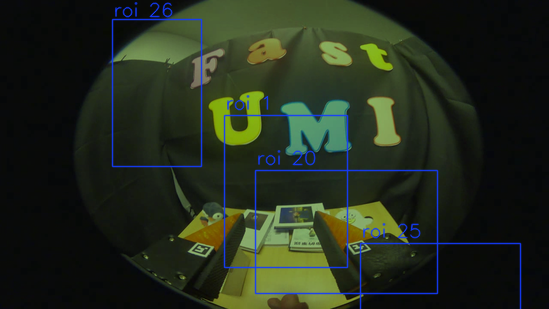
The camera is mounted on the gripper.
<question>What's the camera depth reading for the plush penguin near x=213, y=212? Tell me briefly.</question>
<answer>51.4 cm or so.</answer>
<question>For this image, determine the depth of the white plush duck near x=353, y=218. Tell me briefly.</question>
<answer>Depth: 44.5 cm.</answer>
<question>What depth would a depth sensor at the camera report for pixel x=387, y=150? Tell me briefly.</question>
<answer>About 61.9 cm from the camera.</answer>
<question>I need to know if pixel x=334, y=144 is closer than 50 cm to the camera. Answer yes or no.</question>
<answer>no</answer>
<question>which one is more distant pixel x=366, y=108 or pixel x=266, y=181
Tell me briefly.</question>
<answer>Pixel x=266, y=181 is further.</answer>
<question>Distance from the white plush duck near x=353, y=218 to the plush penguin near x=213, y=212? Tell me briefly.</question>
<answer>Roughly 57.2 cm in a straight line.</answer>
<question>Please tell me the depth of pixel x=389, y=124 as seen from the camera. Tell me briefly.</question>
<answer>Close to 57.5 cm.</answer>
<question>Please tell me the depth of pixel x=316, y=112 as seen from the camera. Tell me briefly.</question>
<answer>Its depth is about 65.1 cm.</answer>
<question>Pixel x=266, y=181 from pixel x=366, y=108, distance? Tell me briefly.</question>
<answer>~72.2 cm</answer>
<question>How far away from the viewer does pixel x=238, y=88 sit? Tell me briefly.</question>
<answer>Pixel x=238, y=88 sits about 67.9 cm away.</answer>
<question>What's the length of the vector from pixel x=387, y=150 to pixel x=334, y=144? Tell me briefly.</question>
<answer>approx 33.0 cm</answer>
